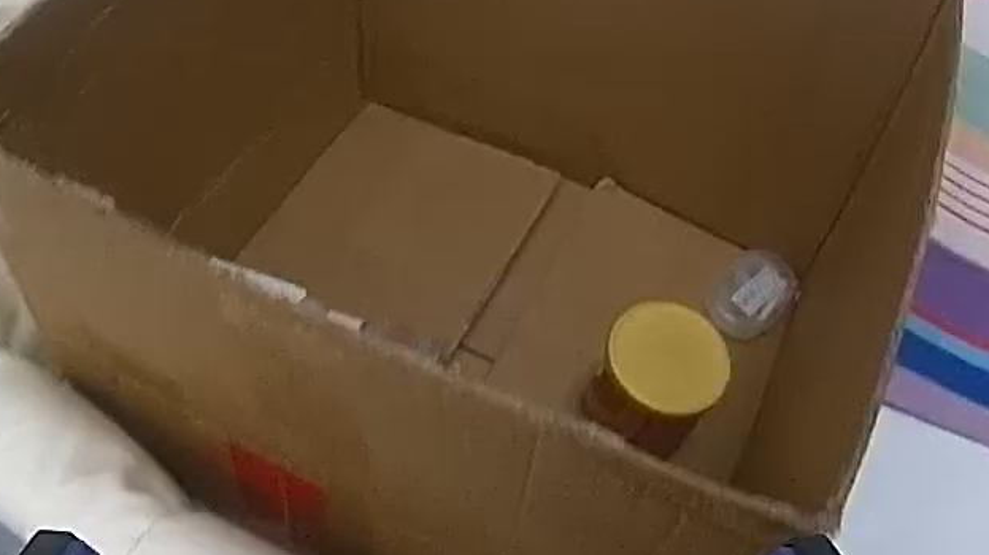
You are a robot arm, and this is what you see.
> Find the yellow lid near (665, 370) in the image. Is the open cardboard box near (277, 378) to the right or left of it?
left
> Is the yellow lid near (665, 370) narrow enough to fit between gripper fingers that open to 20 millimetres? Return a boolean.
false
